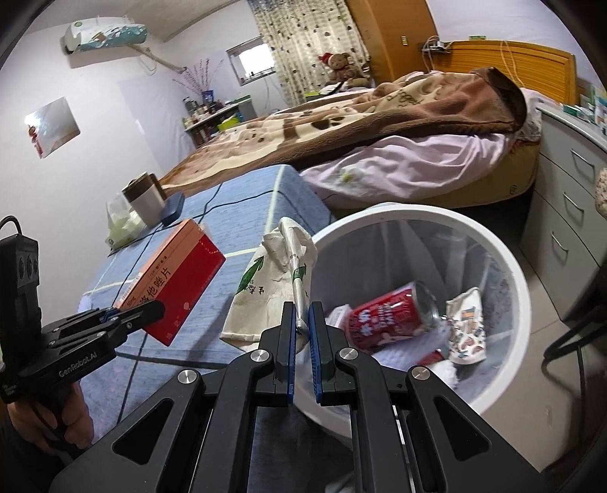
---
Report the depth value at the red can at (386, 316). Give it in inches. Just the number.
7.8

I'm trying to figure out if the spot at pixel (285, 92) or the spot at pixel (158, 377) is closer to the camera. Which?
spot at pixel (158, 377)

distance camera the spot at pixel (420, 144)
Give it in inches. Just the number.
19.9

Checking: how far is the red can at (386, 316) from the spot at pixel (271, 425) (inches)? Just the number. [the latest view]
5.7

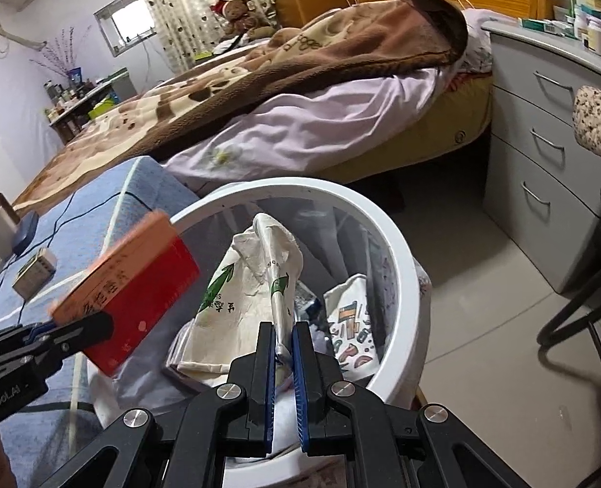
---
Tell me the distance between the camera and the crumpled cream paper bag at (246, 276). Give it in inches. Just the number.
6.6

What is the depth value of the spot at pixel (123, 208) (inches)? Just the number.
13.8

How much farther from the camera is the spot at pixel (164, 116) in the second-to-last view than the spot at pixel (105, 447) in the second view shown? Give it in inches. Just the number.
71.8

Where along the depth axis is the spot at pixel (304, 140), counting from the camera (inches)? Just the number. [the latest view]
22.2

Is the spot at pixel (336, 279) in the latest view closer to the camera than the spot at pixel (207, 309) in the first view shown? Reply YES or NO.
NO

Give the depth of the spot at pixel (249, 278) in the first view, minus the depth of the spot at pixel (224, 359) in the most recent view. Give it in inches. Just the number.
0.9

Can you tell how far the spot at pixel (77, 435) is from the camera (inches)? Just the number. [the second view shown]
5.4

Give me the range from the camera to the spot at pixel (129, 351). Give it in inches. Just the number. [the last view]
6.8

